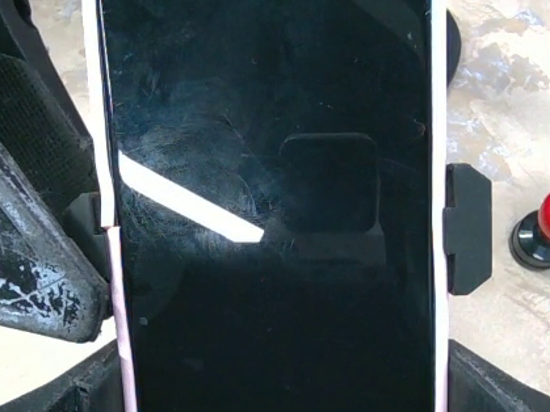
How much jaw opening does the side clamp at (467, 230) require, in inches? 0.4 inches
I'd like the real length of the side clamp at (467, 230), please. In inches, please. 1.1 inches
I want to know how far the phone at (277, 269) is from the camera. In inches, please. 5.0 inches
